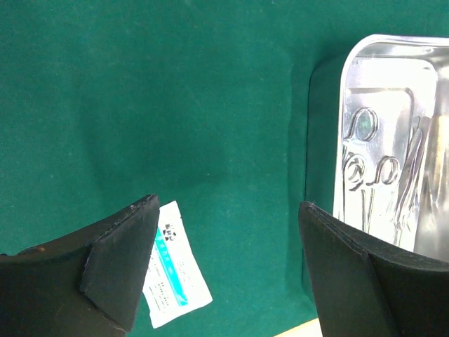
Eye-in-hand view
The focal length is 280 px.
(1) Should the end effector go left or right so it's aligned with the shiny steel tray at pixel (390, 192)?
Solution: Right
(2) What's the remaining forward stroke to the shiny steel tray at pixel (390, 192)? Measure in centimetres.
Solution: Around 7.8 cm
